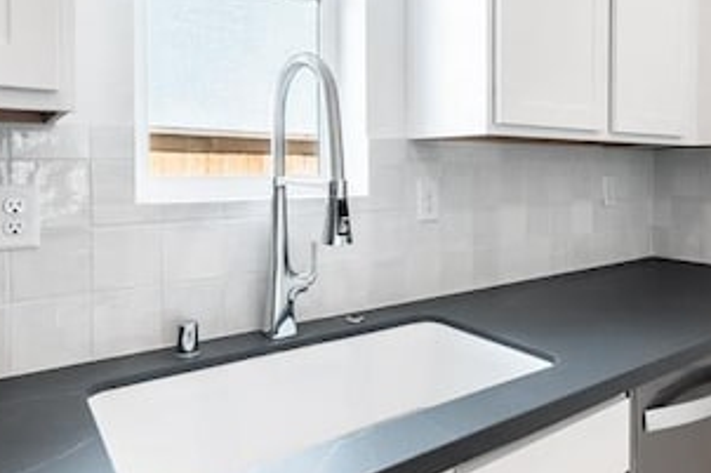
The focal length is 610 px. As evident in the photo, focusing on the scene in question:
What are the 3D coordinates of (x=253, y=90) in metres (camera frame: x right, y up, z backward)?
(-0.24, 0.35, -1.42)

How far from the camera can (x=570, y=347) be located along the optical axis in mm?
1215

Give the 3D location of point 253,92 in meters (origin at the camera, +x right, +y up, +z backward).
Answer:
(-0.24, 0.35, -1.42)

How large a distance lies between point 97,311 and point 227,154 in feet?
1.46

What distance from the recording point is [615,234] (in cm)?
219

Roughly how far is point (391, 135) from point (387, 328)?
477mm

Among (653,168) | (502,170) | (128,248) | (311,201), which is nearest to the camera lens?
(128,248)

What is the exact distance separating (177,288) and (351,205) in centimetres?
45

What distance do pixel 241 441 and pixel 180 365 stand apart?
195 millimetres

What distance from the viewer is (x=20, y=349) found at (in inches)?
42.6

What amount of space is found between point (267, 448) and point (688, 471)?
84cm

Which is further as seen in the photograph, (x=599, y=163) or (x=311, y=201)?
(x=599, y=163)

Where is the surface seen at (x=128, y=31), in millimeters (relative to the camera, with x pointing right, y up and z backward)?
(-430, 394, -1141)

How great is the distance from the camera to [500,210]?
5.86 feet

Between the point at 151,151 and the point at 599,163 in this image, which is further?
the point at 599,163

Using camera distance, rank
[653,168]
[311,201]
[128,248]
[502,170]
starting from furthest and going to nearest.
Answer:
[653,168]
[502,170]
[311,201]
[128,248]

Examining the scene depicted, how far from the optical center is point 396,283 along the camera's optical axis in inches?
61.6

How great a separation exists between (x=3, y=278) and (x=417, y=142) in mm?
965

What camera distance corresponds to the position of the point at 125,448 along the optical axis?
1.05 m

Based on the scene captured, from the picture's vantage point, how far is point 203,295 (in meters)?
1.27

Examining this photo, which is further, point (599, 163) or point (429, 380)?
point (599, 163)

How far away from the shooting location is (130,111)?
1153 millimetres

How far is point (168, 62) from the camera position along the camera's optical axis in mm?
1310
